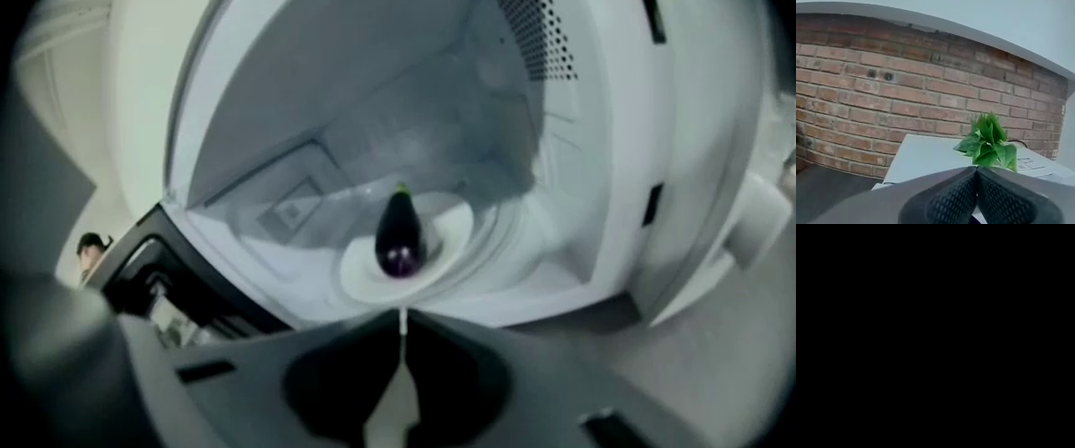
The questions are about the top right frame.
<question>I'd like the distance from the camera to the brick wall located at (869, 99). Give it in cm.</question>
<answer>55.8</answer>
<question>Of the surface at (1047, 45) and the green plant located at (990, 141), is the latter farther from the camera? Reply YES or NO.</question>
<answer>NO</answer>
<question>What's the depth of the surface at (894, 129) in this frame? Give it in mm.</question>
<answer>573</answer>
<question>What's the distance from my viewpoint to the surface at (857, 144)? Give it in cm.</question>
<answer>56.9</answer>
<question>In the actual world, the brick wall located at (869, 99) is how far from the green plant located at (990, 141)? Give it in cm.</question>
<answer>49.2</answer>
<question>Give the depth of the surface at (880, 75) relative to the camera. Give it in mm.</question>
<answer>552</answer>
